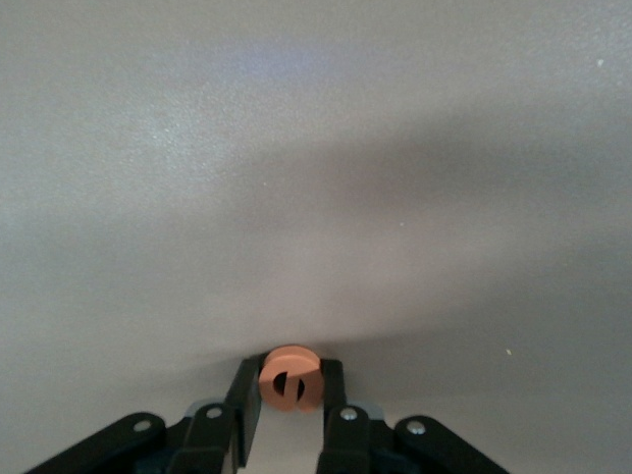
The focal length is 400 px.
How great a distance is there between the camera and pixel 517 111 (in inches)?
5.18

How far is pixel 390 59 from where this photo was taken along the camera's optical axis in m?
0.13

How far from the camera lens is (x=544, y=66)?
0.13 metres

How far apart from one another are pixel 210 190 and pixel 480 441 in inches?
5.79

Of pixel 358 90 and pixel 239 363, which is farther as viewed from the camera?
pixel 239 363

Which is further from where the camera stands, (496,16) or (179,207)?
(179,207)

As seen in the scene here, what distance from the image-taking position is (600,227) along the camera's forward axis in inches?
5.39

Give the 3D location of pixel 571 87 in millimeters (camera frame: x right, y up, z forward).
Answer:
(84, 50, 129)

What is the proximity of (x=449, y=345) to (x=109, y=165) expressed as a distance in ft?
0.48

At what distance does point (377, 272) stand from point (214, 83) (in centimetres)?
9.0

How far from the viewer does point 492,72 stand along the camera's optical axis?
130 mm

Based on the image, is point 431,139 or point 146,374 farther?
point 146,374

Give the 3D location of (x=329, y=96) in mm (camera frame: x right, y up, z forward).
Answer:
(5, 49, 136)

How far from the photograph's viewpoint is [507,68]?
0.13 m

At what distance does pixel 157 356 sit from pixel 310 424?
0.07 metres

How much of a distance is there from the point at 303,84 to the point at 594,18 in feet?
0.31

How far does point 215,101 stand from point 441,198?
0.09 meters

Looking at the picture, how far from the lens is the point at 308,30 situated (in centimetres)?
13.3

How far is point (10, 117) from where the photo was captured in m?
0.15

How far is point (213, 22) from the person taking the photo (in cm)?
13.5

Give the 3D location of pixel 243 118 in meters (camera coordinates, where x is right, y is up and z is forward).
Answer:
(-0.026, 0.042, 0.140)
